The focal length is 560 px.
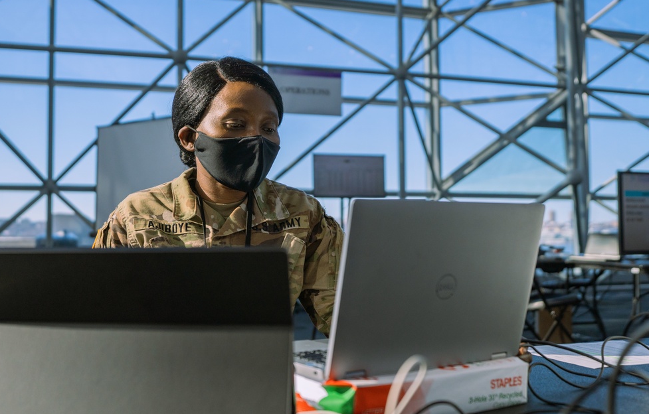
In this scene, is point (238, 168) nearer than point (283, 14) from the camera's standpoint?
Yes

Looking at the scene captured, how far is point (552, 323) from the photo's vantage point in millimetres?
3842

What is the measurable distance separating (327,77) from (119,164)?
2584 mm

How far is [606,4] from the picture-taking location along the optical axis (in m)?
6.91

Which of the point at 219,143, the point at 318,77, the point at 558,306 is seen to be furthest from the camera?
the point at 318,77

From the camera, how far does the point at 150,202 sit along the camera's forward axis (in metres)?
1.36

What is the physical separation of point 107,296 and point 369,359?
310 mm

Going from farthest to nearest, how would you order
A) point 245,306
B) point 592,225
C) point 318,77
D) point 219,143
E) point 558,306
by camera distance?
1. point 592,225
2. point 318,77
3. point 558,306
4. point 219,143
5. point 245,306

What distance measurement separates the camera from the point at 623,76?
7049 mm

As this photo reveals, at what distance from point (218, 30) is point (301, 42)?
0.88 meters

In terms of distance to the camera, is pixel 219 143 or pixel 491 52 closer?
pixel 219 143

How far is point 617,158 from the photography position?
22.9ft

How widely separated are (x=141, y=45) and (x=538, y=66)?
4.56 metres

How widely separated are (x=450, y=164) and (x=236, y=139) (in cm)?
551

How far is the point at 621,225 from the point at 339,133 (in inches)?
130

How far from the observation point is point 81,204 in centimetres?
555

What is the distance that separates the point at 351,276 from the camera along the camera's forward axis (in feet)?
2.07

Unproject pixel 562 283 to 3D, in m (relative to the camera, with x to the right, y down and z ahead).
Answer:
(1.86, 0.60, 4.35)

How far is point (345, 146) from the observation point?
20.2ft

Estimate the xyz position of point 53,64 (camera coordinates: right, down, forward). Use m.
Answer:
(-2.62, -1.38, 5.39)

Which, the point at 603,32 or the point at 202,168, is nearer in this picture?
the point at 202,168

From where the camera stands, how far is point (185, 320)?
54 cm

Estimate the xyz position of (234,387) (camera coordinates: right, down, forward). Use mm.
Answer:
(-87, 173, 534)
